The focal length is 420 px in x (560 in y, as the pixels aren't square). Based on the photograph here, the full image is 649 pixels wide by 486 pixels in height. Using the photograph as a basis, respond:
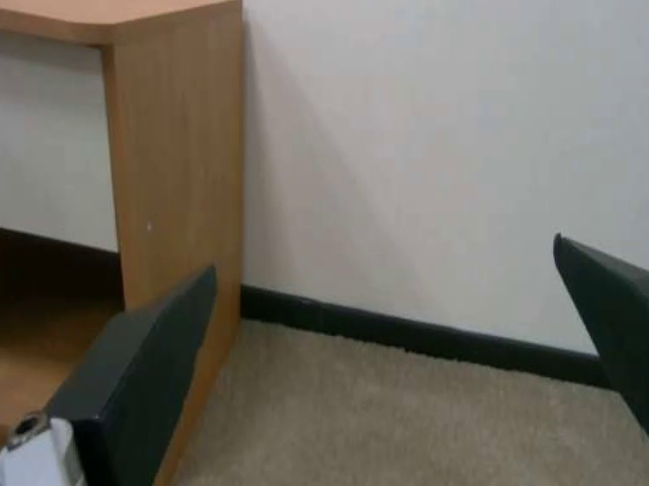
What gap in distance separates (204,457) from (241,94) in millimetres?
409

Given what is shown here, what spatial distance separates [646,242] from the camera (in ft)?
2.161

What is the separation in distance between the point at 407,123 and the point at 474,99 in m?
0.107

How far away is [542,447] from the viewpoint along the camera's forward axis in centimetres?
66.3

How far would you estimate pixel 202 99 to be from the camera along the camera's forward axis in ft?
1.712

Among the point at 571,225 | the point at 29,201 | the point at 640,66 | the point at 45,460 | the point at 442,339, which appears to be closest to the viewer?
the point at 45,460

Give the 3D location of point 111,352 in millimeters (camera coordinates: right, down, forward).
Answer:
(-44, 17, 91)

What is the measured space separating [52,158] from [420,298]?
1.890 feet

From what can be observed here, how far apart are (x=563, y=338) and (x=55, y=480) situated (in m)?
0.837

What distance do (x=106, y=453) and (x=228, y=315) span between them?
2.215ft

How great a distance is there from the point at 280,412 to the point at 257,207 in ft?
0.867

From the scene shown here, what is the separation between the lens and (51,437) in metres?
0.072

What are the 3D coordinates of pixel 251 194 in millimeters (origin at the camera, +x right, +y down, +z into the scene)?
(-125, -65, 739)

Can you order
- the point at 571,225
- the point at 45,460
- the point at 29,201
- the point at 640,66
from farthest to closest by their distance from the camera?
the point at 571,225 → the point at 640,66 → the point at 29,201 → the point at 45,460

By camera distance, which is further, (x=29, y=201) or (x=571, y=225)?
(x=571, y=225)

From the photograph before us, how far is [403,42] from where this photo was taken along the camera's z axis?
0.615 metres

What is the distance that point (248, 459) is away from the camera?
614mm

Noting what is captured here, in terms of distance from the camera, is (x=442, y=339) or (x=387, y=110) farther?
(x=442, y=339)

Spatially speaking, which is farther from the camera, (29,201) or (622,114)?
(622,114)

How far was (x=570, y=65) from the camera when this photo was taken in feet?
1.927

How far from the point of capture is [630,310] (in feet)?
0.280

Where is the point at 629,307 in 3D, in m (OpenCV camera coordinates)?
(0.066, 0.010, 0.085)

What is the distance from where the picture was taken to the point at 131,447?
8.6cm
